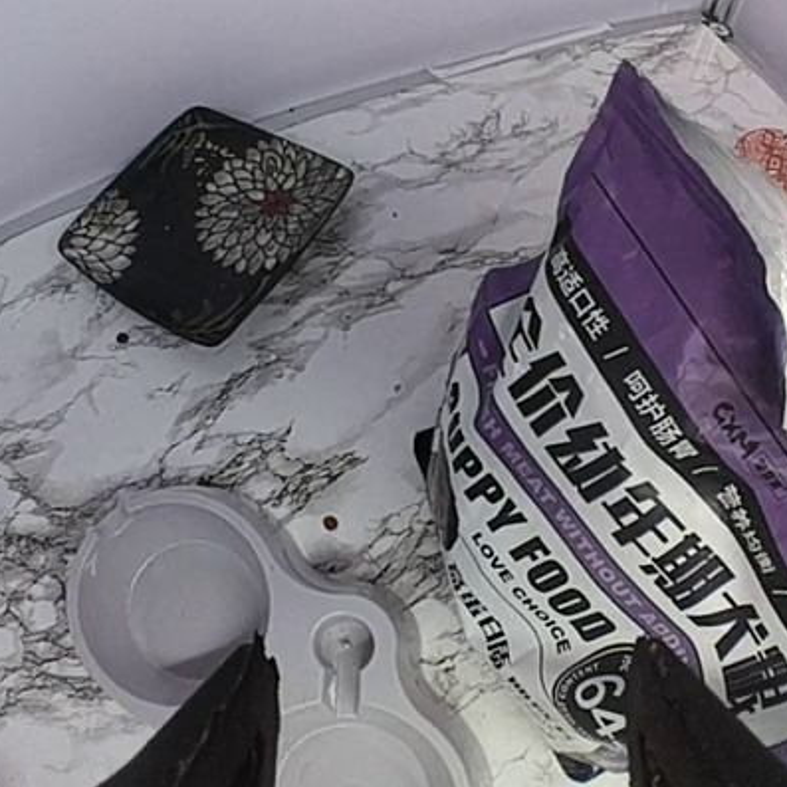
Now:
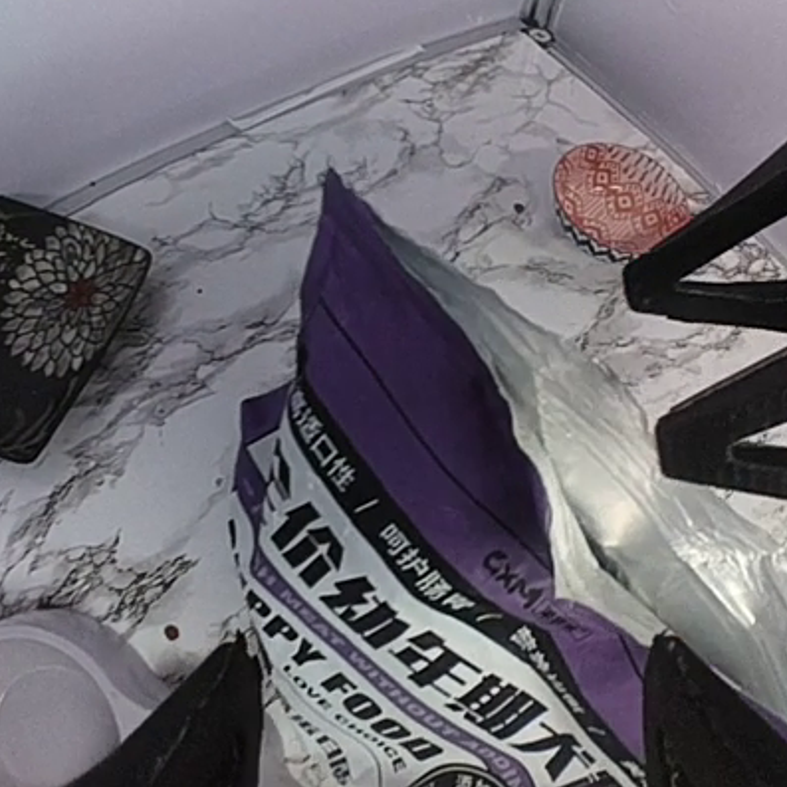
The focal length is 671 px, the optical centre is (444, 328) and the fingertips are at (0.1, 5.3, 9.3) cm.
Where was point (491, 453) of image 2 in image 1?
[738, 308]
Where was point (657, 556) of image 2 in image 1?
out of view
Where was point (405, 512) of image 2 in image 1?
[652, 359]
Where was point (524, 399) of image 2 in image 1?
[774, 260]
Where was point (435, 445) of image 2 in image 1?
[686, 299]
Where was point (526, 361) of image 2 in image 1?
[778, 232]
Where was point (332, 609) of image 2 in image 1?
[555, 459]
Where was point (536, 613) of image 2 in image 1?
[750, 465]
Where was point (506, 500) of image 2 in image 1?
[744, 352]
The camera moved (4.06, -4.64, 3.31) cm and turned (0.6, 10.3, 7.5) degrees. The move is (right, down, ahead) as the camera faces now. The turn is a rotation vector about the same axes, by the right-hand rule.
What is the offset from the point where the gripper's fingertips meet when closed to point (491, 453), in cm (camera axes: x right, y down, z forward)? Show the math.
Match in image 1: (738, 308)
Lens distortion: large, but it mostly cancels out here
Without the rotation = (738, 308) rotated by (-0.6, -10.3, -7.5) degrees = (599, 288)
Shift in y = 288 - 453 = -165 px
Pixels from centre = 288 - 328 = -40 px
Depth = (focal length · move down - pixels from centre · move ahead) / shift = (671 · (-4.64) - (-40) · 3.31) / (-165) = (-3113.44 - (-132.4)) / (-165) = -2981.04 / (-165) = 18.1 cm
Right of the camera = (x - centre x) · depth / focal length = (491 - 444) · 18.1 / 671 = 1.3 cm
Down from the camera = (y - centre y) · depth / focal length = (453 - 328) · 18.1 / 671 = 3.4 cm
From the fingertips = (right, down, depth) - fingertips = (1.3, 3.4, 18.1) - (0.1, 5.3, 9.3) = (1.2, -1.9, 8.8) cm
Between the fingers? no
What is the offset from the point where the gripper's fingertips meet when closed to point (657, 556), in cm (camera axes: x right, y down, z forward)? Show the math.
Match in image 1: out of view, so can't triangulate
Depth by eye ≈ 15.7 cm
Right of the camera ≈ 5.4 cm
Down from the camera ≈ 5.7 cm
From the fingertips = (right, down, depth) - fingertips = (5.4, 5.7, 15.7) - (0.1, 5.3, 9.3) = (5.3, 0.4, 6.4) cm
Between the fingers? no
